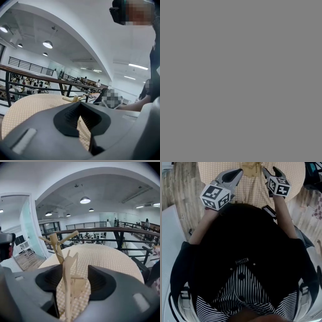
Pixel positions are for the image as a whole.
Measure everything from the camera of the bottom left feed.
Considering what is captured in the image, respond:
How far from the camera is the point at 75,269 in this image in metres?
0.397

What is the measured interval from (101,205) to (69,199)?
3.729 metres

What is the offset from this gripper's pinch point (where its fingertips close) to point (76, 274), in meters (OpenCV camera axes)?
(-0.006, 0.222, 0.238)

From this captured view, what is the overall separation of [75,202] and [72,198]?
0.763 metres

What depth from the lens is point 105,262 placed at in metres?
0.419

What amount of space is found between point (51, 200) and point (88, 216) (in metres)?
4.702

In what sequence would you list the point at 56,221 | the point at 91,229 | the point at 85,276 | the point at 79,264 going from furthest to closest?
1. the point at 56,221
2. the point at 91,229
3. the point at 79,264
4. the point at 85,276

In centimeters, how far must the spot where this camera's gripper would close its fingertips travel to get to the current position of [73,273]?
34.0

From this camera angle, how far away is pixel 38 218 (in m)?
2.981

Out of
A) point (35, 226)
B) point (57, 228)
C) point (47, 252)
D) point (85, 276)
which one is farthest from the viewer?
point (57, 228)

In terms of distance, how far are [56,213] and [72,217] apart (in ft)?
9.996

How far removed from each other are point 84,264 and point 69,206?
6.561 meters

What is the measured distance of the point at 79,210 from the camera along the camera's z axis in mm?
5611

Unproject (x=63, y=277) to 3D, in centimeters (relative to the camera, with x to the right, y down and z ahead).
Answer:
(-6.1, 14.2, 15.6)

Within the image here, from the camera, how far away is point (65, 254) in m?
0.624

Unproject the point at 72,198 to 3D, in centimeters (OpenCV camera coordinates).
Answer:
(-58.9, -394.6, 329.2)

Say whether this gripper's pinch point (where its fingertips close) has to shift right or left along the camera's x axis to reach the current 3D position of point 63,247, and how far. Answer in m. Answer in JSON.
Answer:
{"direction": "left", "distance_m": 0.454}

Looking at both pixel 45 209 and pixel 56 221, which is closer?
pixel 45 209

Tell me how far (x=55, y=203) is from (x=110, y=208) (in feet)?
19.872

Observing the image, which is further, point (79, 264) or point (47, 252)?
point (47, 252)

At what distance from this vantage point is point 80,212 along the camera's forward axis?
5.733 meters

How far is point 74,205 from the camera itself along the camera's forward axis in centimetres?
494.4

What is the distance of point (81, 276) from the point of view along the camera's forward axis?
32.4 centimetres

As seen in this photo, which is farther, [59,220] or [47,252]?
[59,220]

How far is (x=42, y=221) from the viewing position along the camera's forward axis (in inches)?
138.20

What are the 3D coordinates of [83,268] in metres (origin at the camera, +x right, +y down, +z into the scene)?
(0.034, 0.243, 0.403)

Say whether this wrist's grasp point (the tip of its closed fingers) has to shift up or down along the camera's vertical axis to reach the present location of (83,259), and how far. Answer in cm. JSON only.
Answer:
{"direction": "down", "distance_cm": 13.9}
